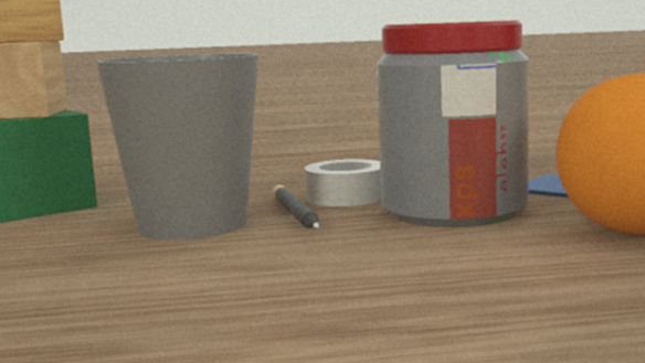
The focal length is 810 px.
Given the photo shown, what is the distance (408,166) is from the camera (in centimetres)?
40.6

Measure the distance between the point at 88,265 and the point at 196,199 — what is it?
0.060 m

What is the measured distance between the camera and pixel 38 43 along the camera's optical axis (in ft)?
1.525

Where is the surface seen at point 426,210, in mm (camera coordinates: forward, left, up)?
(404, -52, -14)

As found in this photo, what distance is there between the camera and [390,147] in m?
0.414

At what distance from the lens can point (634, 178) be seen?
341mm

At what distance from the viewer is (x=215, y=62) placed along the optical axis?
389 mm

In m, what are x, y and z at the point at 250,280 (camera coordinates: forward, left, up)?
(0.339, 0.030, -0.041)

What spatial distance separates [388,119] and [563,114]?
1.618ft

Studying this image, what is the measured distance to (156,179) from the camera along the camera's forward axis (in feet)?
1.320

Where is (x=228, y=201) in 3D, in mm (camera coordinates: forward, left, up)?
(414, 47, -10)

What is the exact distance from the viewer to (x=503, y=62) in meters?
0.390

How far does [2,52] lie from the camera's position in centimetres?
46.5

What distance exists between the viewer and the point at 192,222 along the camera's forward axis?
0.408 metres
